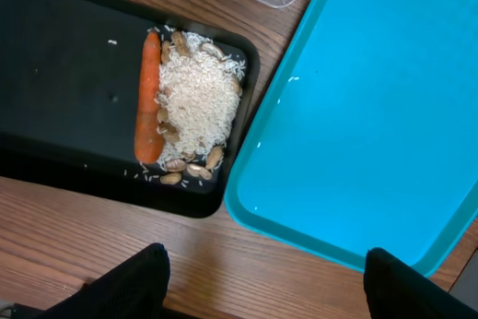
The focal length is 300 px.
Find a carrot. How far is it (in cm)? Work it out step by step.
Location: (149, 140)
Opposite edges: (149, 32), (149, 163)
Apparent size = 163 - 32 = 131 px
Physical size: about 12.6 cm
Distance from the camera = focal length * physical size / apparent size = 300 * 12.6 / 131 = 28.9 cm
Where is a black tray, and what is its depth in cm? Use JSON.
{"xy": [57, 84], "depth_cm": 29.6}
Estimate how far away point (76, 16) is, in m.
0.279
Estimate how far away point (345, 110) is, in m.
0.330
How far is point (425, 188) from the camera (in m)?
0.369
